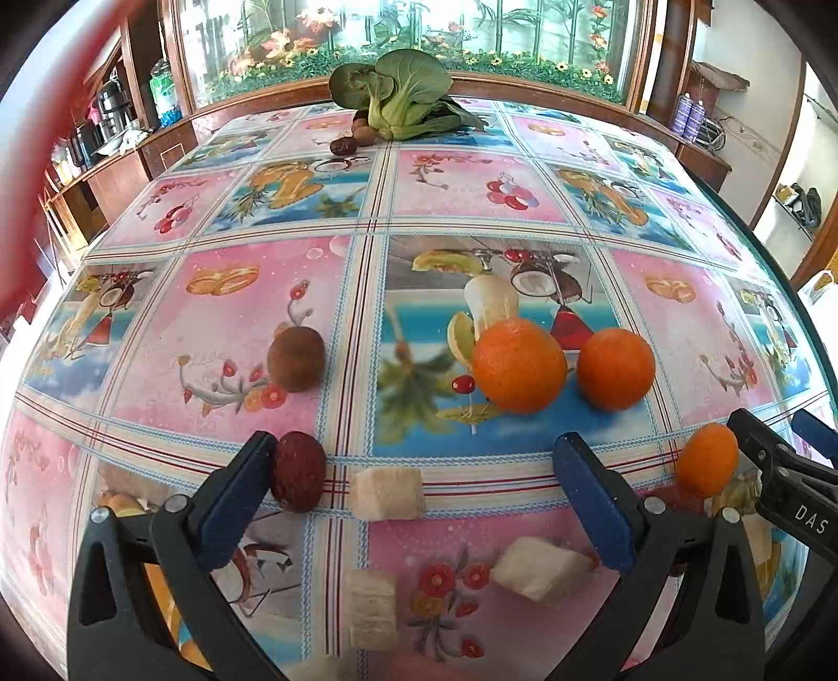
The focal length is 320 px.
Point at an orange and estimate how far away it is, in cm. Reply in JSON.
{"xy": [519, 365], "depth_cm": 10.1}
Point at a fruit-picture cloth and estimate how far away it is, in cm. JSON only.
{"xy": [397, 249], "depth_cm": 17.3}
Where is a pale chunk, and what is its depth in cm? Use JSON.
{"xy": [533, 568], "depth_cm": 7.4}
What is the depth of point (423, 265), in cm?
16.6
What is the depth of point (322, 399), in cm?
12.2
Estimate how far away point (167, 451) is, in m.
0.104
